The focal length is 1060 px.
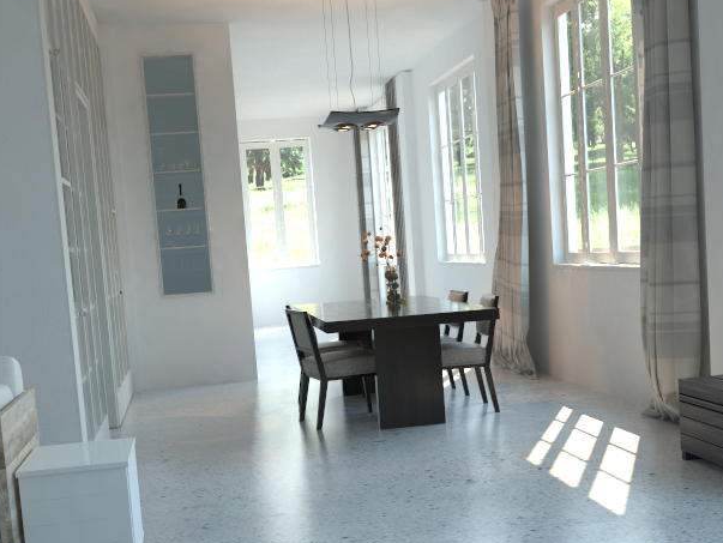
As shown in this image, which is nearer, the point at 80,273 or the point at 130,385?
the point at 80,273

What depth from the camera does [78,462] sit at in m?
3.73

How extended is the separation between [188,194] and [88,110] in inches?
88.6

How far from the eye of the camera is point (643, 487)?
15.6 feet

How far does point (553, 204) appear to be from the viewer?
8466mm

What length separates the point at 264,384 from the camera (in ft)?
31.1

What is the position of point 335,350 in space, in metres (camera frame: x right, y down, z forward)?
(-0.19, 0.58, 7.75)

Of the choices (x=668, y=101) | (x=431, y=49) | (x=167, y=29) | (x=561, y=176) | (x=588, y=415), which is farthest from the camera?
(x=431, y=49)

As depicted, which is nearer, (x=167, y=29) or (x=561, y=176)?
(x=561, y=176)

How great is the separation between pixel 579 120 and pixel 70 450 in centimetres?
517

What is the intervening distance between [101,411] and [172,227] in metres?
3.54

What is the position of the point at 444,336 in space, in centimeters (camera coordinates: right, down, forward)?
(63, 49, 807)

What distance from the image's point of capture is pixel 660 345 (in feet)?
19.7

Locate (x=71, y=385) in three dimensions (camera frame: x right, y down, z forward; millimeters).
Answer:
(-1403, 552, 5135)

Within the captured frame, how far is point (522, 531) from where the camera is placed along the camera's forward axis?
4.18 metres

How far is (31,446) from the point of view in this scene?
4.10m

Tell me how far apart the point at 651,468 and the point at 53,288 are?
9.92 feet

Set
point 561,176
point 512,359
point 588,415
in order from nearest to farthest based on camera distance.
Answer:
point 588,415 < point 561,176 < point 512,359

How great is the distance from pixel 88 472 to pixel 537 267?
5.78 metres

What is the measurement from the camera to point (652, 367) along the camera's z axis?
606 cm

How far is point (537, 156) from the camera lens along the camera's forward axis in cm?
869

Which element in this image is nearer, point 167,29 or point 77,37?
point 77,37

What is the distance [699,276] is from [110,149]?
5.49 m
